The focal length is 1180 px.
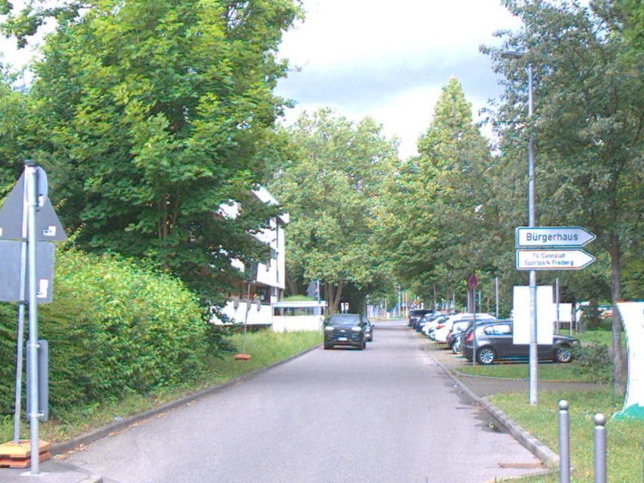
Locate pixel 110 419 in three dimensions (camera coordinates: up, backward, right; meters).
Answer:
(-2.40, -16.60, -3.00)

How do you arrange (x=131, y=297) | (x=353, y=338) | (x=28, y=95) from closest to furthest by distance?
(x=131, y=297), (x=28, y=95), (x=353, y=338)

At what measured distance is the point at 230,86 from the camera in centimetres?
2727

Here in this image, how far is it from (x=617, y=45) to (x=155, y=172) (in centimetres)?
1052

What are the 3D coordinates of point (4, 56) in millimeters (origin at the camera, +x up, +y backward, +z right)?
(4477, -30357, -8102)

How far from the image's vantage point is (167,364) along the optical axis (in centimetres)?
2212

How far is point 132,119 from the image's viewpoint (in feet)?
83.9

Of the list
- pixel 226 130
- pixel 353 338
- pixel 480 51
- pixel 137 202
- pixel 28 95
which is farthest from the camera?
pixel 353 338

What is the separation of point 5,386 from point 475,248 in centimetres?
2159

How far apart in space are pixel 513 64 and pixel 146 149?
8500 millimetres

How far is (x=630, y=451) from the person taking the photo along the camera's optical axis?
1346 centimetres

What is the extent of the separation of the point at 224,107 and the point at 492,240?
8687mm

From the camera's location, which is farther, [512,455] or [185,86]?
[185,86]

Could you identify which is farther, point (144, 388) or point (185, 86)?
point (185, 86)

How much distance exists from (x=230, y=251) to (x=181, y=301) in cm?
489

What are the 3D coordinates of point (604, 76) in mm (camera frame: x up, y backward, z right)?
(2656, -20310, 4803)

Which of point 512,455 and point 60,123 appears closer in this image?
point 512,455

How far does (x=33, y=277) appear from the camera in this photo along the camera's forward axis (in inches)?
446

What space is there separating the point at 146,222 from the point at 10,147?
5563 mm

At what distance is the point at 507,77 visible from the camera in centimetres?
2213

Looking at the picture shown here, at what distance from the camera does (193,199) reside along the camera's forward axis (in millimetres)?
27653

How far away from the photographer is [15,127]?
29631mm

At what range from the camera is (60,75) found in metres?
29.2
